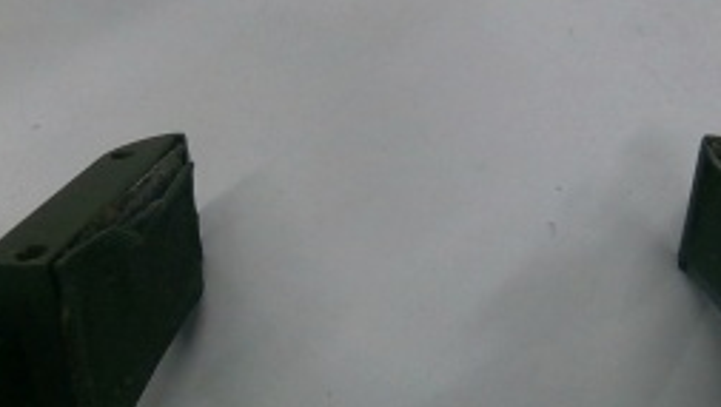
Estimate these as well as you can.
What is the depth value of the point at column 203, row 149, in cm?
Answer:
I'd say 11.2 cm.
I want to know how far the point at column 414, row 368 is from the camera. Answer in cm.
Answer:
Depth: 9.5 cm.
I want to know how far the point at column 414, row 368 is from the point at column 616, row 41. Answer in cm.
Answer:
Just about 7.5 cm.
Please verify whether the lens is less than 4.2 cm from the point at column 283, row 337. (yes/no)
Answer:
no
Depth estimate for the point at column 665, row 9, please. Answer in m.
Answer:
The point at column 665, row 9 sits about 0.120 m away.
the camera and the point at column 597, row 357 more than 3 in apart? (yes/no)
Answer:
yes
